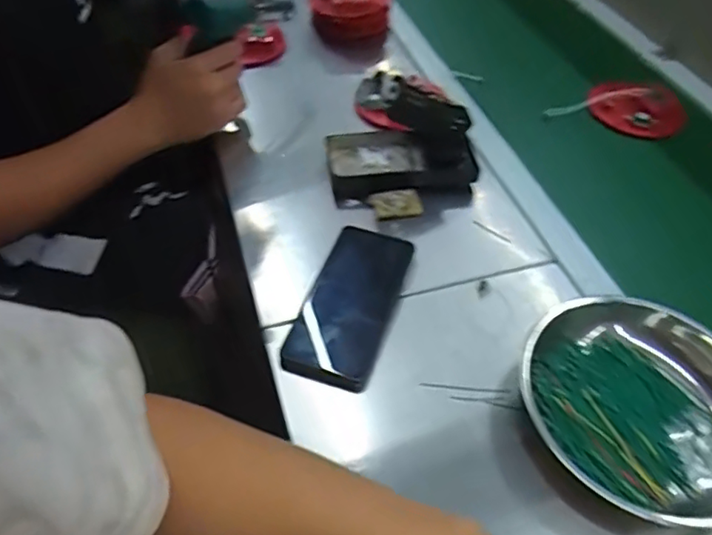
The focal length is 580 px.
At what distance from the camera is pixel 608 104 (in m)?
0.753

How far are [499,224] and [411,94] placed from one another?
0.171 m

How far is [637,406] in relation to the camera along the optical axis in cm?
46.8

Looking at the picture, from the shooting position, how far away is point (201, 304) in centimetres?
80.8

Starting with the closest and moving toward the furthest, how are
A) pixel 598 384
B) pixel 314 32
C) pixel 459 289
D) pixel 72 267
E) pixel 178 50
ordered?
pixel 598 384
pixel 459 289
pixel 178 50
pixel 72 267
pixel 314 32

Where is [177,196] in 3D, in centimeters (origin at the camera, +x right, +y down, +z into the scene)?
(-26.0, -10.3, 84.0)

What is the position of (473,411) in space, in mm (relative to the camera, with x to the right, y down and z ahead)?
(97, 118, 475)

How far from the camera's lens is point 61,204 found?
2.174ft

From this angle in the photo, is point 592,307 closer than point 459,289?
Yes

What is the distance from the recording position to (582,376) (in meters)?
0.478

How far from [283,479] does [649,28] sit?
1.039 meters

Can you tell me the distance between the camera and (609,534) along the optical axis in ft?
1.451

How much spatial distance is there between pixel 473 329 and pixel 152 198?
51.8 centimetres

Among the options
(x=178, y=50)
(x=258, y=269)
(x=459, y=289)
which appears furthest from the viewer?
(x=258, y=269)

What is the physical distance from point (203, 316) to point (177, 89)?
0.318 meters

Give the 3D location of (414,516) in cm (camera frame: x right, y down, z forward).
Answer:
(3.3, 14.3, 33.3)

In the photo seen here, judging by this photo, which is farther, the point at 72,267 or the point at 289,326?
the point at 72,267

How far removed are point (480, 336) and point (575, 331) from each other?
80 millimetres

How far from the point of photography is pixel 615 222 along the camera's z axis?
81.4 centimetres

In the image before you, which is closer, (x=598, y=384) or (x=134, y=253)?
(x=598, y=384)

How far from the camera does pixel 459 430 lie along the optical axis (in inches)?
18.75

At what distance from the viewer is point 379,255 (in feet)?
1.777

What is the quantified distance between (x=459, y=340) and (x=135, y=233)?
0.499 meters
